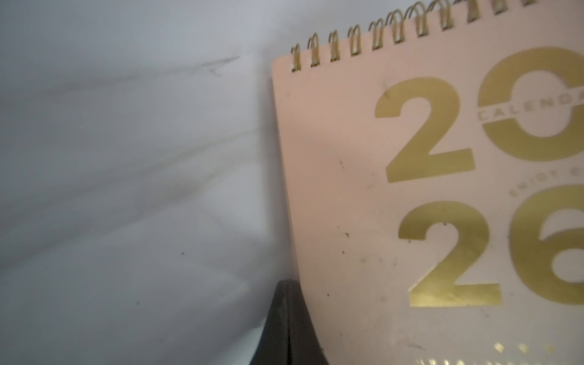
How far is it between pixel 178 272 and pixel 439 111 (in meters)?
0.110

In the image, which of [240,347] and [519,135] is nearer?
[519,135]

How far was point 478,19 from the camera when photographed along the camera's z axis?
0.067 metres

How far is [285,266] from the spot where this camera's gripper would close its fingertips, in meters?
0.011

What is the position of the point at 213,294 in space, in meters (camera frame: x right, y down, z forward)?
(-0.031, 0.044, 0.084)

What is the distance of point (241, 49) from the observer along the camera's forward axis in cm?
9.3

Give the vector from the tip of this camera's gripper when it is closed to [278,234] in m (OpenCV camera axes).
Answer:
(-0.005, -0.025, 0.003)

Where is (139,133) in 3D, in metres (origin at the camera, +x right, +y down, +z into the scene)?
(-0.054, -0.015, 0.074)

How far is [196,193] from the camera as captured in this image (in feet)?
0.270

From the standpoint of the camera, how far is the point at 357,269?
8.3cm

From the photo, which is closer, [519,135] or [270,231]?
[519,135]

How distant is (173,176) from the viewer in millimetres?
79

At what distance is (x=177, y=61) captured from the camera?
0.081 m

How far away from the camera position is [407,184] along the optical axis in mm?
76

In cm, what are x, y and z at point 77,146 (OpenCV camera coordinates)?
(-6.9, -1.0, 6.6)

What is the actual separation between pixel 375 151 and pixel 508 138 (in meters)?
0.040

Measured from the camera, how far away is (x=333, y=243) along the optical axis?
86mm

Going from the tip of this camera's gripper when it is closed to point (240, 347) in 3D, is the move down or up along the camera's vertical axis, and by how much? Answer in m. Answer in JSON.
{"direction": "down", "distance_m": 0.017}

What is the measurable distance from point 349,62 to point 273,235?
77 millimetres

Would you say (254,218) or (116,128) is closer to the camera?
(116,128)

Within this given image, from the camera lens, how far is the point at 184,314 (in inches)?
3.08

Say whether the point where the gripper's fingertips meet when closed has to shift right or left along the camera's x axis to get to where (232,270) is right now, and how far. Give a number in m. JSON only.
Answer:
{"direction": "left", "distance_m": 0.024}

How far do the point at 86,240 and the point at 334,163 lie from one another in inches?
3.53

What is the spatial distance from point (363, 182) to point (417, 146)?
2.2 centimetres

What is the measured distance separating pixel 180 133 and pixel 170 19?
0.043m
